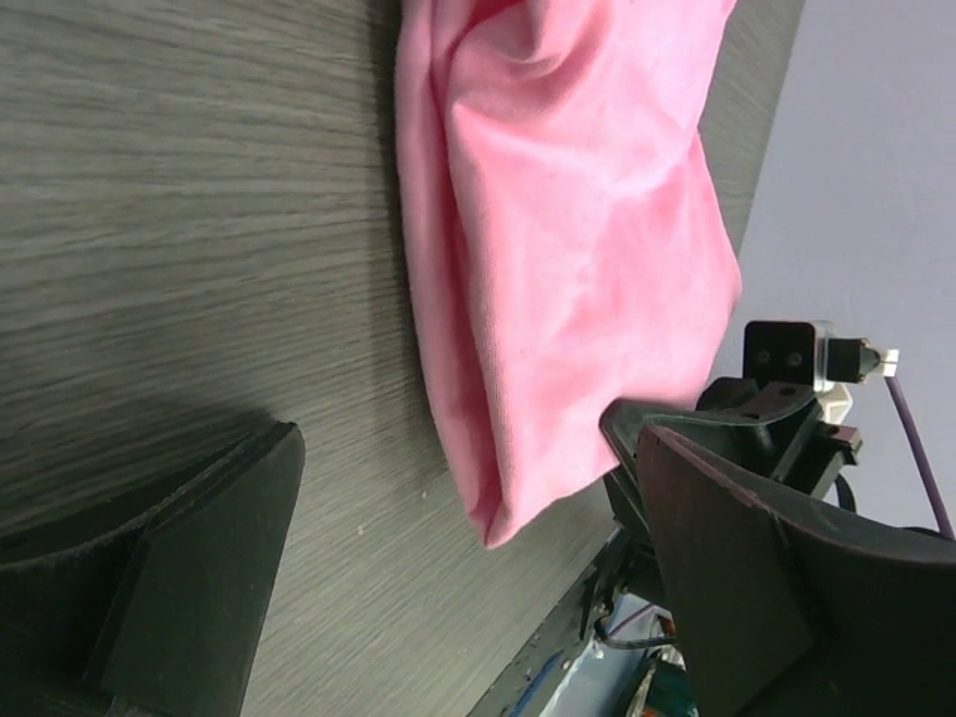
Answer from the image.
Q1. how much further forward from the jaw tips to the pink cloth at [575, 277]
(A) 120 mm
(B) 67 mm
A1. B

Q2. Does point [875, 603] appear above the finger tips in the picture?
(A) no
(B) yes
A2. A

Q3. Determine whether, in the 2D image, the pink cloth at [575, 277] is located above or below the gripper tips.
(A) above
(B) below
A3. A

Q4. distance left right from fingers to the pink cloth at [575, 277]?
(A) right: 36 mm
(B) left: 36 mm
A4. A

